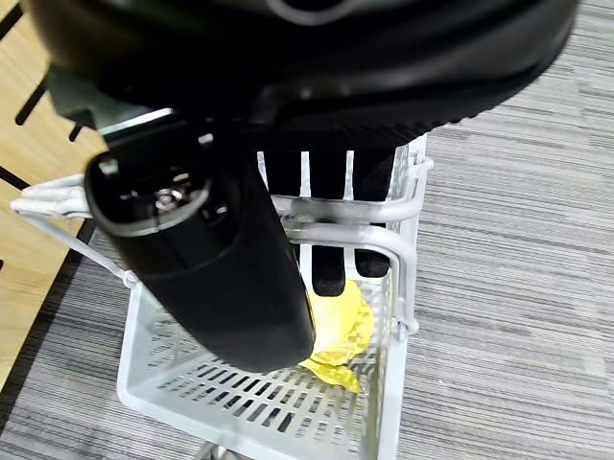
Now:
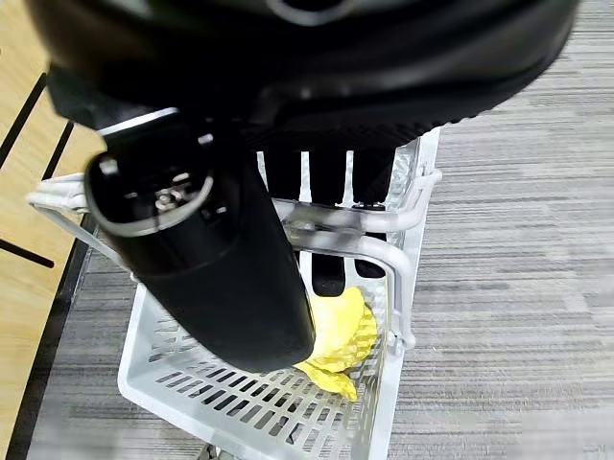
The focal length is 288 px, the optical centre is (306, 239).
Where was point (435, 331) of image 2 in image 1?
[443, 362]
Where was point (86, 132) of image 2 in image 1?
hidden
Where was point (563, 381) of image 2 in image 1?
[562, 440]
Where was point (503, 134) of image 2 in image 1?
[555, 170]
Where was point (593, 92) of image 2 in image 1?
out of view
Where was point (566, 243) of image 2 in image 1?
[596, 300]
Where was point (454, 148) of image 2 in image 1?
[501, 174]
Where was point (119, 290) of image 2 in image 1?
hidden
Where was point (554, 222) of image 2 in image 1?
[589, 275]
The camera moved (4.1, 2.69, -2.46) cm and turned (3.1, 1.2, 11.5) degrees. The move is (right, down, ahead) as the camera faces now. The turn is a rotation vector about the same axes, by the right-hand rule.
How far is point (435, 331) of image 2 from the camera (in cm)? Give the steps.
Match in image 1: (443, 362)
Lens distortion: small
Corrected for the turn = (443, 362) rotated by (-3.1, -1.2, -11.5) degrees = (462, 349)
Parallax in x = 462 - 435 = 27 px
Pixels from centre = 462 - 306 = 156 px
Depth = (focal length * move right - pixels from centre * move ahead) / parallax = (288 * 4.1 - 156 * (-2.46)) / 27 = (1180.8 - (-383.76)) / 27 = 1564.56 / 27 = 57.9 cm
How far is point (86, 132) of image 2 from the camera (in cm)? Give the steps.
Match in image 1: hidden, so can't triangulate
Depth by eye ~ 71.0 cm
